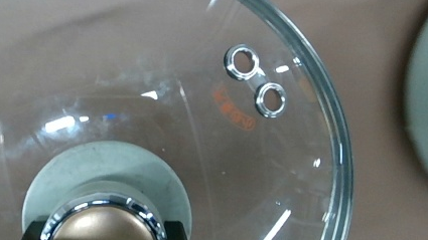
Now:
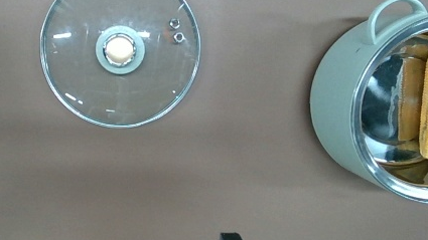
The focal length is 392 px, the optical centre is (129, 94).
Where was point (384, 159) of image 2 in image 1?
out of view
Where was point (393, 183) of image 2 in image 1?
out of view
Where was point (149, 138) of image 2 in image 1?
out of view
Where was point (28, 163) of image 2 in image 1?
out of view
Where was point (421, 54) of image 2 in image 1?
out of view
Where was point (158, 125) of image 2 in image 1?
out of view
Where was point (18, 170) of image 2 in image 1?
out of view
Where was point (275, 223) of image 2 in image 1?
out of view
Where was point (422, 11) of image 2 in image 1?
out of view
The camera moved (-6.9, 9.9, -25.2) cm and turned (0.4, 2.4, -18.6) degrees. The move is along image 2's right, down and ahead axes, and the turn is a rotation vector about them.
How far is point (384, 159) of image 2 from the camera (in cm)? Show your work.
In image 1: out of view, so can't triangulate
Estimated depth ≈ 55.1 cm
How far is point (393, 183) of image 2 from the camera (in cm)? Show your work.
In image 1: out of view, so can't triangulate
Estimated depth ≈ 48.5 cm
